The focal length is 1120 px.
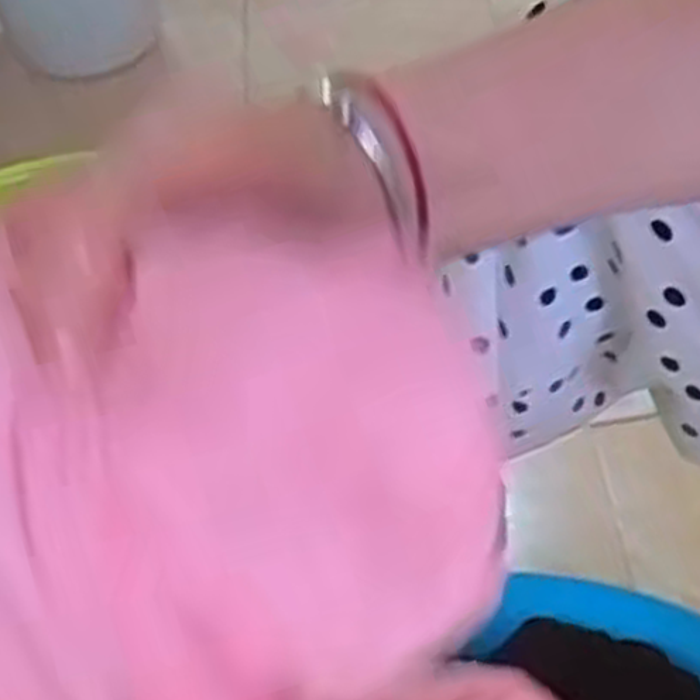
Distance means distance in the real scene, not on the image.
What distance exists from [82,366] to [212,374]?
0.084 ft

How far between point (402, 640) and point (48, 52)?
1167 millimetres

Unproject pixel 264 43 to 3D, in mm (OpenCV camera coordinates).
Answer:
(-107, -389, 1434)

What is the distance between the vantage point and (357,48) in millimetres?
1519

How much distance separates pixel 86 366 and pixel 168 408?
18 mm

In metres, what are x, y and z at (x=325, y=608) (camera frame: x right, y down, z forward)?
(-0.005, 0.051, 0.223)

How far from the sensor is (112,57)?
4.306 ft

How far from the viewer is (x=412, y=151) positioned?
0.304 metres

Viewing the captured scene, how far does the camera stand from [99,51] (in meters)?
1.295

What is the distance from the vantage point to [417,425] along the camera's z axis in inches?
7.87

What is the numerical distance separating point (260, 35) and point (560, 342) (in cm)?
91.8

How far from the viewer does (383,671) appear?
21.6 centimetres

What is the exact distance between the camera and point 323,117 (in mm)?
303

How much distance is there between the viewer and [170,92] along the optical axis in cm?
138.8

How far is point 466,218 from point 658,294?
0.235 m

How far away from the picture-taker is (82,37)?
4.159 ft

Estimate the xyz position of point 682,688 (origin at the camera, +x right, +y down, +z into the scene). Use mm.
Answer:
(183, 186, 609)
